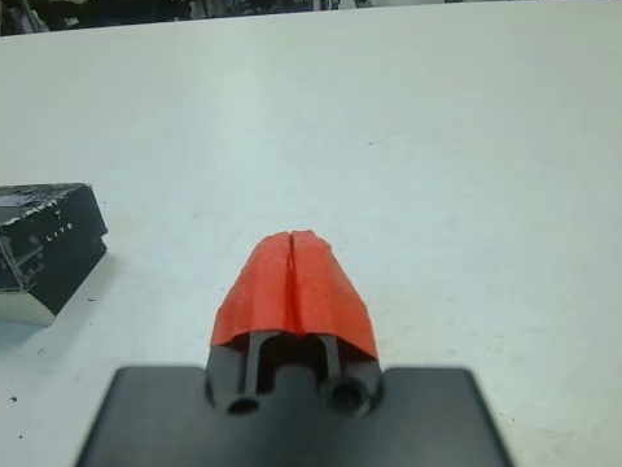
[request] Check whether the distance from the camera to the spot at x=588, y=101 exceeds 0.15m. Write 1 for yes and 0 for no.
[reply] 1
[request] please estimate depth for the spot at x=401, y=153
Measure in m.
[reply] 0.256m.
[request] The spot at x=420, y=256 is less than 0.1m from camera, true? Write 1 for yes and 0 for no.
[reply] 0
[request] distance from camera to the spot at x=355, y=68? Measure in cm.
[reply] 41.6cm.
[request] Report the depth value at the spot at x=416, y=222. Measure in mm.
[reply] 191mm.
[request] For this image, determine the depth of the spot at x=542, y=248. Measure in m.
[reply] 0.171m.
